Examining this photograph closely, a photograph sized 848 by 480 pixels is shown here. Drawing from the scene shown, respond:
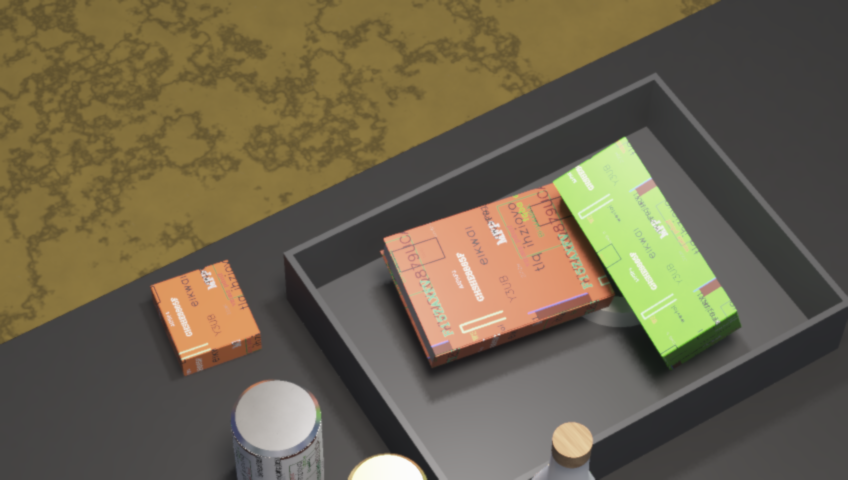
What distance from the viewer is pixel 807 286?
6.238 ft

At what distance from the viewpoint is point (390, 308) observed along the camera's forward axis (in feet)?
6.327

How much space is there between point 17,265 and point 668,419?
4.557 ft

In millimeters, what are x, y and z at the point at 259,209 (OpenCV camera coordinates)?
(-234, -43, 3026)

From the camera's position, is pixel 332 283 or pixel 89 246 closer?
pixel 332 283

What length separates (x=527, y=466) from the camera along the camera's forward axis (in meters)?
1.838

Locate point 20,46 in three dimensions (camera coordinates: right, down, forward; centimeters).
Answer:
(-60.5, -29.0, 319.0)

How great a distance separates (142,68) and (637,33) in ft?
2.450

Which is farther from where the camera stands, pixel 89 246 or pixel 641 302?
pixel 89 246

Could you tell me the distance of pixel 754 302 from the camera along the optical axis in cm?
193.8

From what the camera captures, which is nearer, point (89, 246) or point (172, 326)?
point (172, 326)

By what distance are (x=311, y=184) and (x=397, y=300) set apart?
1.135m

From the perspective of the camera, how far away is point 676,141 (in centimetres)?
200.8

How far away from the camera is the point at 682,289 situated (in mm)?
1824

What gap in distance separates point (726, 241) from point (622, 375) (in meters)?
0.179

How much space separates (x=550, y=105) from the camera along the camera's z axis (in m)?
2.068

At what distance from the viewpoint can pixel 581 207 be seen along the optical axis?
1.858 meters
